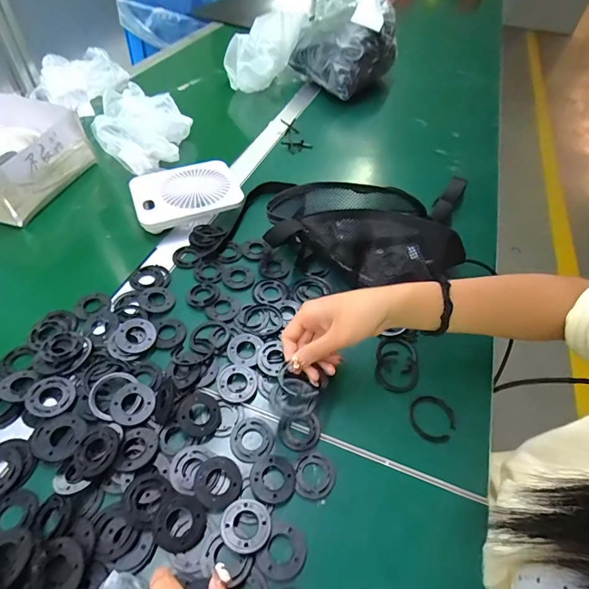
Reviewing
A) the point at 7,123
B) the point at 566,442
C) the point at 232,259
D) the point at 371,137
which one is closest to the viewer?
the point at 566,442

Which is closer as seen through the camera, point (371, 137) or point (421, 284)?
point (421, 284)

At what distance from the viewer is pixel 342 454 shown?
395mm

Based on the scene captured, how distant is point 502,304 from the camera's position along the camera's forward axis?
0.41m

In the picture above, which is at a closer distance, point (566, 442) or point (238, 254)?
point (566, 442)

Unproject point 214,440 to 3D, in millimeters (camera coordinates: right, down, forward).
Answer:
(-83, 153, 399)

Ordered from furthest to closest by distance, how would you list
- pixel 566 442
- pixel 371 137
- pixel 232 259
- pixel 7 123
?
pixel 371 137 → pixel 7 123 → pixel 232 259 → pixel 566 442

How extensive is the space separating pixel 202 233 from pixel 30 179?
0.878 ft

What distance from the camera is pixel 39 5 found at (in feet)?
4.11

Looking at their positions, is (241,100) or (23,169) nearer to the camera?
(23,169)

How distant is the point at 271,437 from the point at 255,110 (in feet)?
2.74

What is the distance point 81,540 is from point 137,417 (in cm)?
11.1

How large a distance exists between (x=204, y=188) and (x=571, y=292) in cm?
51.8

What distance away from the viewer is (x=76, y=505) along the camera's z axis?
13.77 inches

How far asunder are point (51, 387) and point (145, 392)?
101mm

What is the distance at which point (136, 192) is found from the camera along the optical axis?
60.4 cm

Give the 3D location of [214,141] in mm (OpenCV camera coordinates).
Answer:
(-297, -566, 1411)

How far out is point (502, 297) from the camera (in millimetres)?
407

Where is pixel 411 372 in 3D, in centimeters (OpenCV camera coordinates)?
(13.9, 9.2, 45.3)

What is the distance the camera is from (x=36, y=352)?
0.44 metres

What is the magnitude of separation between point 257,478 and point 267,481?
0.01 m

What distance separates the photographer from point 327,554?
13.40 inches

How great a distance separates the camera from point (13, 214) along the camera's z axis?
22.15 inches
